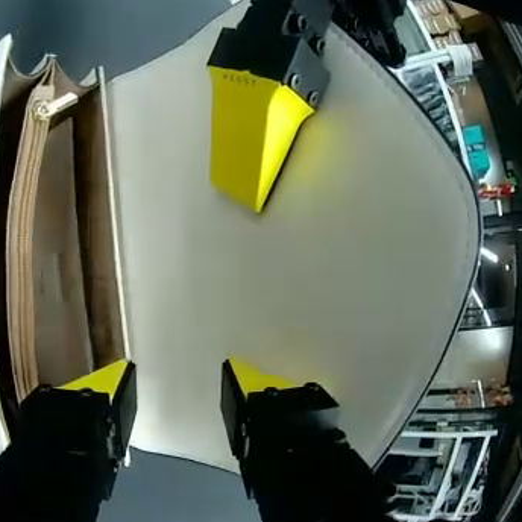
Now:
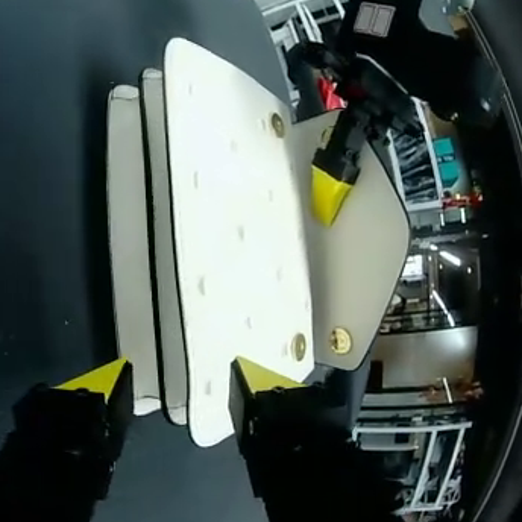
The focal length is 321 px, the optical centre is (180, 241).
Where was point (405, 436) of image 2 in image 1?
[430, 441]
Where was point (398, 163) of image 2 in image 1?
hidden
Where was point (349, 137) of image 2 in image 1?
moved
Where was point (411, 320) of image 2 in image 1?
hidden
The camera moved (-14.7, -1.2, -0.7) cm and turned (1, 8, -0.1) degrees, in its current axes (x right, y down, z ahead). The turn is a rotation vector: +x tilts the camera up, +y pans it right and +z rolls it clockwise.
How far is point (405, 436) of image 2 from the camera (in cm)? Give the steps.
In image 1: (430, 441)
Lens distortion: too large to triangulate
Depth by eye ≈ 201.5 cm
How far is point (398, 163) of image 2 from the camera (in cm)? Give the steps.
In image 1: hidden, so can't triangulate
Depth by eye ≈ 214.8 cm
